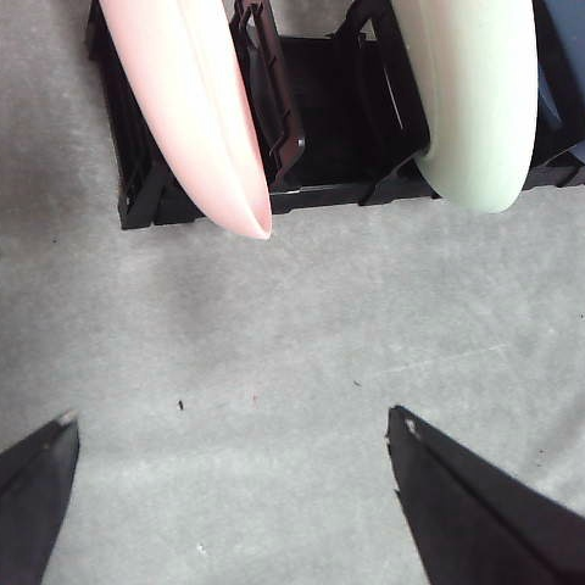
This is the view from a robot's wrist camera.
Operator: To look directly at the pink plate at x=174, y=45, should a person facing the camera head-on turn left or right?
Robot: right
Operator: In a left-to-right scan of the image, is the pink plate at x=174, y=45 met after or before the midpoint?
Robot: before
